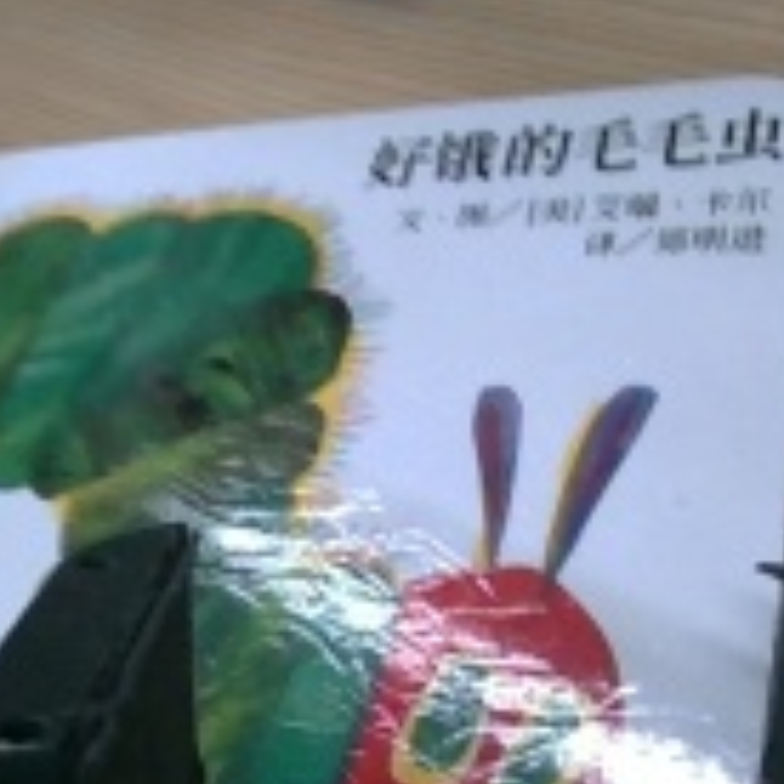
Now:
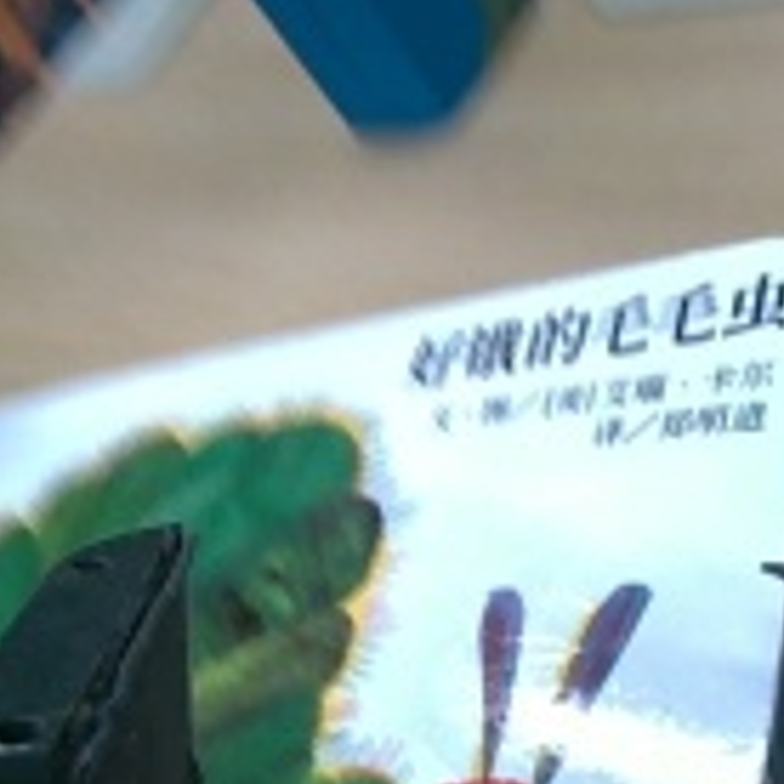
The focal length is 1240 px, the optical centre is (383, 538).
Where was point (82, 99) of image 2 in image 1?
out of view
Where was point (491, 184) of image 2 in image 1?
[482, 50]
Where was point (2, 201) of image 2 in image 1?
out of view
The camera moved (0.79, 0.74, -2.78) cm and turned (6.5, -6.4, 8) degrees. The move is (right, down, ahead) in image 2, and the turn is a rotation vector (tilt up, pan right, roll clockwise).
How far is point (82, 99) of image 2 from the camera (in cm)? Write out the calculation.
Same point in image 1: out of view, so can't triangulate
Depth by eye ≈ 32.7 cm
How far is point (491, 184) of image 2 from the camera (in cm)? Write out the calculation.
Same point in image 1: (482, 50)
Lens distortion: small
Corrected for the turn = (482, 50) rotated by (-6.5, 6.4, -8) degrees = (558, 183)
Parallax in x = 558 − 491 = 67 px
Pixels from centre = 558 − 383 = 175 px
Depth = (focal length × move right − pixels from centre × move ahead) / parallax = (1240 × 0.79 − 175 × (-2.78)) / 67 = (979.6 − (-486.5)) / 67 = 1466.1 / 67 = 21.9 cm
